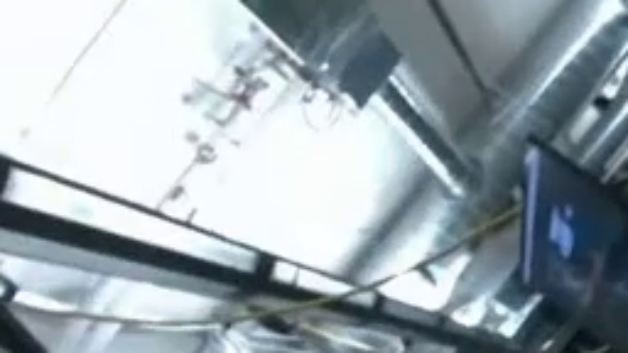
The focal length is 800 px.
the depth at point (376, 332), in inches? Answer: approx. 176 inches
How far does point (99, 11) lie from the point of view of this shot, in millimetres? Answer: approx. 2514 millimetres
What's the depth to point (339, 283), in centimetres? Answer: approx. 418 centimetres
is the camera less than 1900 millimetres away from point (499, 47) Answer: no
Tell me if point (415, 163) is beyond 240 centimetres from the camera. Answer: yes
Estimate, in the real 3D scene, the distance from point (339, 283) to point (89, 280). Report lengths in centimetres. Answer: approx. 136 centimetres
